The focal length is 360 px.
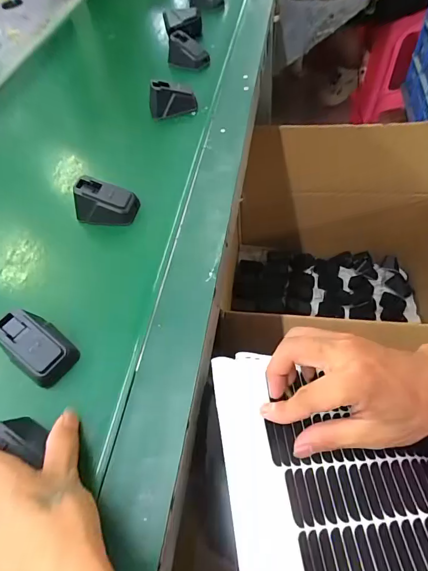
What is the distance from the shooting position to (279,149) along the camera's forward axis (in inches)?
29.87

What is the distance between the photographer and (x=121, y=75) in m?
0.892

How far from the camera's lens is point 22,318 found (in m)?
0.309

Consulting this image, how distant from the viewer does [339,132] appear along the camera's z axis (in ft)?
2.366

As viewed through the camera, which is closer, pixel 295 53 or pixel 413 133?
pixel 413 133

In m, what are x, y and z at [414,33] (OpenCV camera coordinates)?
(0.700, -0.878, 1.243)

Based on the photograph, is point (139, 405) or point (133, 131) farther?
point (133, 131)

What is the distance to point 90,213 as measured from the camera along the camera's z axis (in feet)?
1.322

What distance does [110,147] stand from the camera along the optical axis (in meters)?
1.072

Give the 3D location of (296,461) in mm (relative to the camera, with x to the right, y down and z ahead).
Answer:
(64, 136, 276)

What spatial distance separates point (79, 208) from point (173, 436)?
27.0 centimetres

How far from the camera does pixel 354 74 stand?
134.8 centimetres

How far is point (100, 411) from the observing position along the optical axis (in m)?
0.314

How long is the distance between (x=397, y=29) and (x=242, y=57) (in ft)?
2.812

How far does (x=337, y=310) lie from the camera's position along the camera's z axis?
3.052 feet

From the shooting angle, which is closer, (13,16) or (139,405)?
(139,405)

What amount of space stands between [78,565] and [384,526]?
21.0 cm

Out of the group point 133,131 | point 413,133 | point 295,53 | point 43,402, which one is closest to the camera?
point 43,402

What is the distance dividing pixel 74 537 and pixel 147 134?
104.2 cm

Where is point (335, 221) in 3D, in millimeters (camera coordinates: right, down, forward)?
(307, -161, 899)

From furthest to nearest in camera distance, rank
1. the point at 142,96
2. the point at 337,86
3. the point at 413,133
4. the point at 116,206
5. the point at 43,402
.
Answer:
the point at 337,86 > the point at 142,96 > the point at 413,133 > the point at 116,206 > the point at 43,402

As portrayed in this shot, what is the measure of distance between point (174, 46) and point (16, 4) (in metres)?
0.653

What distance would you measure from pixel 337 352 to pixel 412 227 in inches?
29.27
